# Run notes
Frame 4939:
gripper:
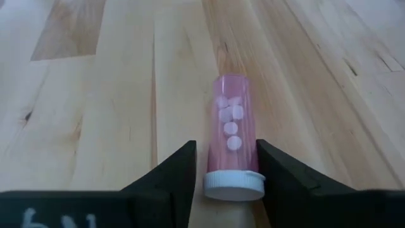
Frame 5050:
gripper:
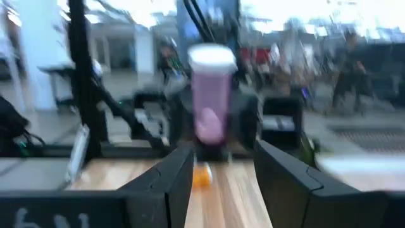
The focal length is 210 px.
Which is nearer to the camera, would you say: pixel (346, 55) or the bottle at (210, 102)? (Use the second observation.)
the bottle at (210, 102)
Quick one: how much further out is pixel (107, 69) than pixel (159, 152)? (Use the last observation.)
345.7 centimetres
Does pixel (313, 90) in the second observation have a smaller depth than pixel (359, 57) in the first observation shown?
no
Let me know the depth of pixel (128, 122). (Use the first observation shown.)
11.2 centimetres
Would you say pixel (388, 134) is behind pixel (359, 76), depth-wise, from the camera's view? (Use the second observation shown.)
no
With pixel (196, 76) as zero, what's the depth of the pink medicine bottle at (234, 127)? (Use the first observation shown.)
-2.3 centimetres
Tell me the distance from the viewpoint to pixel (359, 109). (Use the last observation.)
424.2 centimetres
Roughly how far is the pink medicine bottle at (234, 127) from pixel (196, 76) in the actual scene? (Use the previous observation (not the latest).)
4.3 centimetres
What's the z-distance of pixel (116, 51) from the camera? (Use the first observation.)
13.6 centimetres
